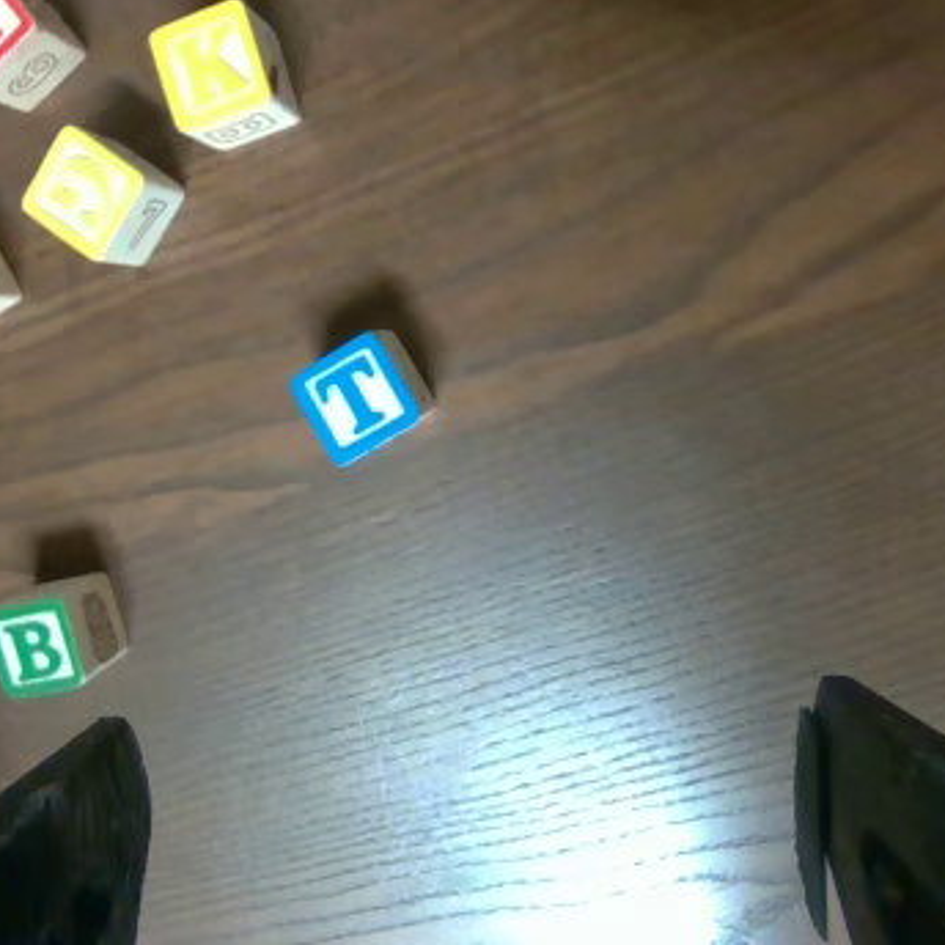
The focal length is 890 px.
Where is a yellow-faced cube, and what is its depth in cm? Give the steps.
Position in the image: (103, 199)
Opposite edges: (73, 245), (131, 152)
Apparent size = sqrt((131 - 73)^2 + (245 - 152)^2) = 110 px
Physical size ≈ 3.3 cm
Depth = focal length * physical size / apparent size = 890 * 3.3 / 110 = 26.7 cm
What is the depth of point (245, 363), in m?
0.30
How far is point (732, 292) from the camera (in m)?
0.27
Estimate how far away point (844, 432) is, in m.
0.27
